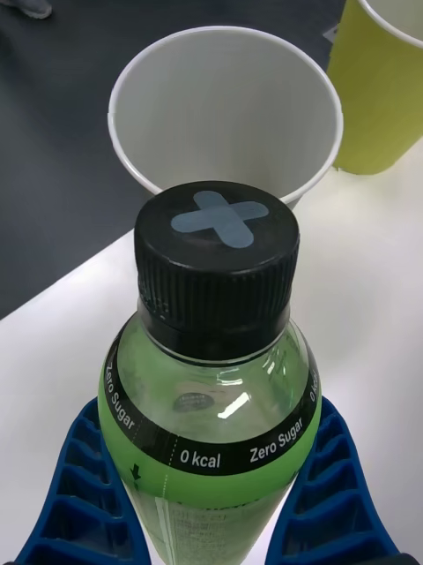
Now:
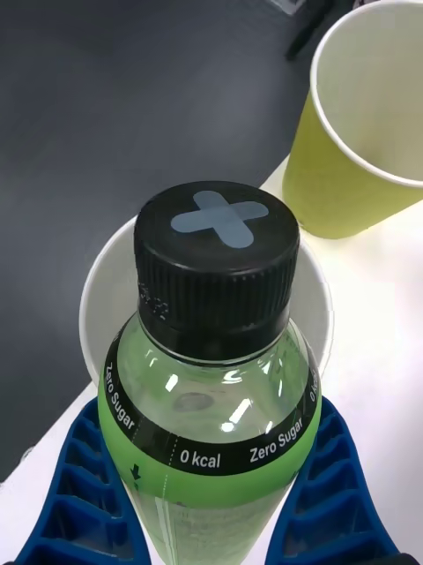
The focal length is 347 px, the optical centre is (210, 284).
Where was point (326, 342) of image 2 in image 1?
[331, 151]
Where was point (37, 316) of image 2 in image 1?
[56, 271]
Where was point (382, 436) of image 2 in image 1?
[377, 359]
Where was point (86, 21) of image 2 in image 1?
[159, 30]
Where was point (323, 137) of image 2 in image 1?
[356, 13]
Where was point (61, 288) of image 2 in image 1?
[84, 249]
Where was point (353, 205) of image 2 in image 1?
[376, 101]
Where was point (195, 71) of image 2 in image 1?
hidden
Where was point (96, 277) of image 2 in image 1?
[132, 70]
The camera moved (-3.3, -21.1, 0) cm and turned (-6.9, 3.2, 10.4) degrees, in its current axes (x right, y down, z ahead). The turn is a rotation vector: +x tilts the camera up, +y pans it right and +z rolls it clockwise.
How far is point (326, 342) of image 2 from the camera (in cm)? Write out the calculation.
In image 1: (331, 151)
Lens distortion: small
Corrected for the turn = (331, 151) rotated by (6.9, -3.2, -10.4) degrees = (285, 84)
Shift in y = 84 - 342 = -258 px
Pixels from centre = 84 - 284 = -200 px
Depth = (focal length × move down - pixels from centre × move ahead) / shift = (347 × (-21.1) - (-200) × 0) / (-258) = (-7321.7 - 0) / (-258) = -7321.7 / (-258) = 28.4 cm
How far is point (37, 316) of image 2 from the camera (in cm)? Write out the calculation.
In image 1: (56, 271)
Lens distortion: small
Corrected for the turn = (56, 271) rotated by (6.9, -3.2, -10.4) degrees = (27, 259)
Shift in y = 259 - 316 = -57 px
Pixels from centre = 259 - 284 = -25 px
Depth = (focal length × move down - pixels from centre × move ahead) / shift = (347 × (-21.1) - (-25) × 0) / (-57) = (-7321.7 - 0) / (-57) = -7321.7 / (-57) = 128.5 cm
